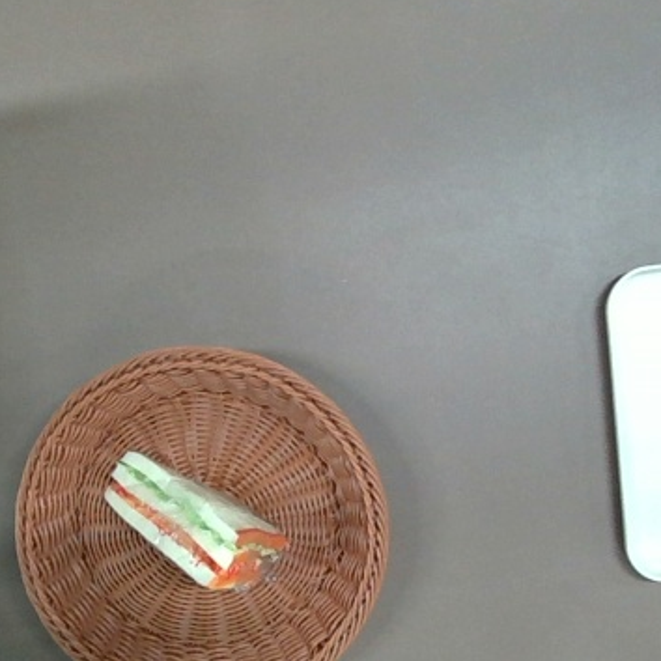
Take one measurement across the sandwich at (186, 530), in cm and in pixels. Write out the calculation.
Physical span ≈ 6.0 cm
Opposite edges: (170, 557), (212, 490)
Span in the image = √((212 − 170)² + (557 − 490)²) = 79 px
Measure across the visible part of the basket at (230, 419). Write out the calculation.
Physical span ≈ 29.0 cm
Opposite edges: (17, 529), (387, 529)
Span in the image = 387 − 17 = 370 px
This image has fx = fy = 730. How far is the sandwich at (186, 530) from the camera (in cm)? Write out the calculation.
Distance from the camera = focal length × physical span / span in the image = 730 × 6.0 / 79 = 55.4 cm
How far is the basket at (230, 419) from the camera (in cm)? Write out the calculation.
Distance from the camera = focal length × physical span / span in the image = 730 × 29.0 / 370 = 57.2 cm
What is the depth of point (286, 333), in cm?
60.1
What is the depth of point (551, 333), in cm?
59.9
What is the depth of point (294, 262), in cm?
59.5
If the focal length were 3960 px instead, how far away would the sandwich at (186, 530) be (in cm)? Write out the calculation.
Distance from the camera = focal length × physical span / span in the image = 3960 × 6.0 / 79 = 300.8 cm
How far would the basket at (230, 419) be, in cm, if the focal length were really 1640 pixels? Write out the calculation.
Distance from the camera = focal length × physical span / span in the image = 1640 × 29.0 / 370 = 128.5 cm
